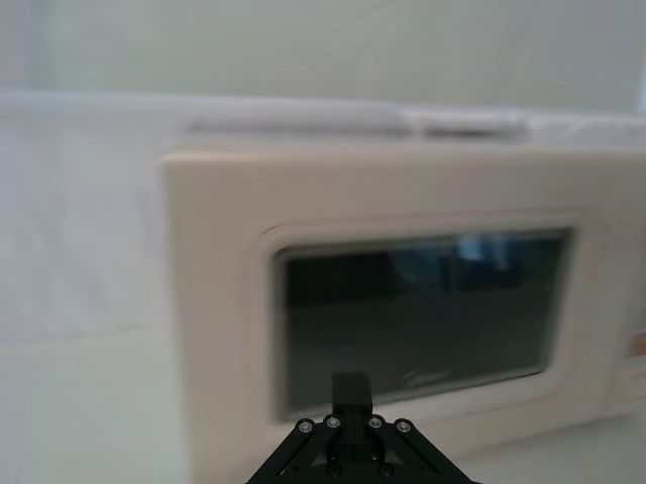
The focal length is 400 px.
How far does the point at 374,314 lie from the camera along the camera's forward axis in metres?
0.259

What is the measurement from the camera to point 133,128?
44.3 centimetres

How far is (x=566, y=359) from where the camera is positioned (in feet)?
1.061

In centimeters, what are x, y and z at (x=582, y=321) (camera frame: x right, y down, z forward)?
(20.4, 6.3, 31.6)

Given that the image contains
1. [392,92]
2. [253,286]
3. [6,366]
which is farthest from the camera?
[392,92]

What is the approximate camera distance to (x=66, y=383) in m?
0.406

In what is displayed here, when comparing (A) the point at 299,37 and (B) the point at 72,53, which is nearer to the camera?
(B) the point at 72,53

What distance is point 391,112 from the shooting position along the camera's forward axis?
0.526 meters

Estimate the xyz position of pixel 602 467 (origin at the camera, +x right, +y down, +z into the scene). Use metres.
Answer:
(0.228, 0.188, 0.330)

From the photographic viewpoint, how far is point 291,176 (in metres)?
0.207

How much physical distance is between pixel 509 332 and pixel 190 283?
23.2cm

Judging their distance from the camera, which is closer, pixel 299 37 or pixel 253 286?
pixel 253 286

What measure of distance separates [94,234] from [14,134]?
0.127 metres

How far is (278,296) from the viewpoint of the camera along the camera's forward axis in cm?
23.2

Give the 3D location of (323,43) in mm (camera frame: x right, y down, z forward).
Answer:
(-5, -288, 578)

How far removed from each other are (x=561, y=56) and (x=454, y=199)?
69.2cm

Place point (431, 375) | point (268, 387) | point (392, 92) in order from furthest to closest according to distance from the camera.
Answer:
point (392, 92) → point (431, 375) → point (268, 387)

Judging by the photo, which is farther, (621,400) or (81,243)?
(81,243)

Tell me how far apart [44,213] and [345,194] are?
39.5 cm

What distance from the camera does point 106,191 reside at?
1.489 feet

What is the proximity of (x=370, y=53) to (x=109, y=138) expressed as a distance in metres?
0.389

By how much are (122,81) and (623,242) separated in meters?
0.566

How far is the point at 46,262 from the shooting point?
0.460 meters
